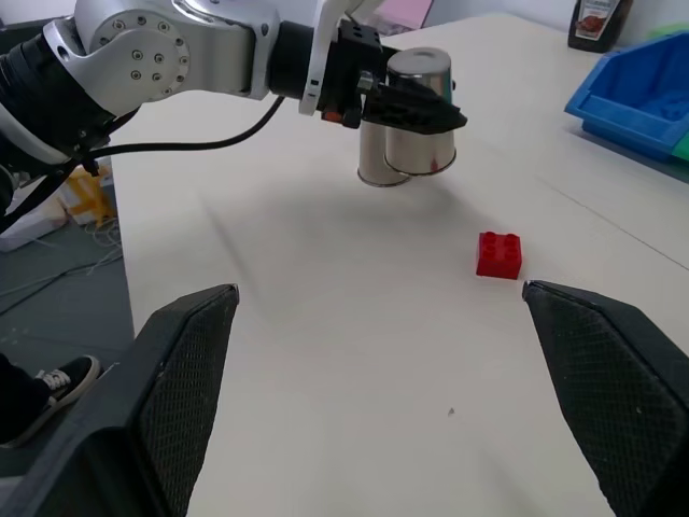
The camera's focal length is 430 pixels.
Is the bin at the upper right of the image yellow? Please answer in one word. No
From where this photo was taken, how far away is the silver metal cup @ x=422, y=152? Answer in millimeters. 322
Camera-to-surface at x=146, y=362 range? Answer in millimeters. 65
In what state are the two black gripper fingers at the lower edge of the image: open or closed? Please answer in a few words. Open, spread wide apart
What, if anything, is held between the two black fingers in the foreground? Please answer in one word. Nothing
How far is the silver metal cup @ x=422, y=152 away from the surface at x=210, y=357? Answer in millimeters. 274
